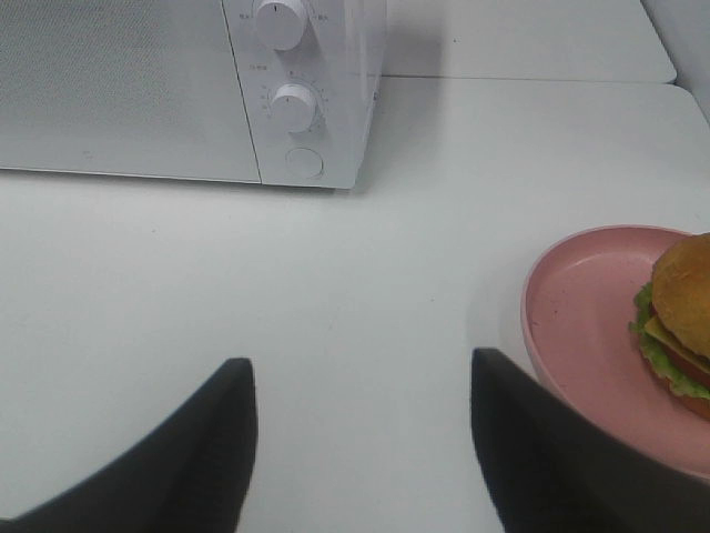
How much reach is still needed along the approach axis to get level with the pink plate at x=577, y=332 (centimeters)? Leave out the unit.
26.5
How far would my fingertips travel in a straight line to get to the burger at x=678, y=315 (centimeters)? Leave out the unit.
29.6
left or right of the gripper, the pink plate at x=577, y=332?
right
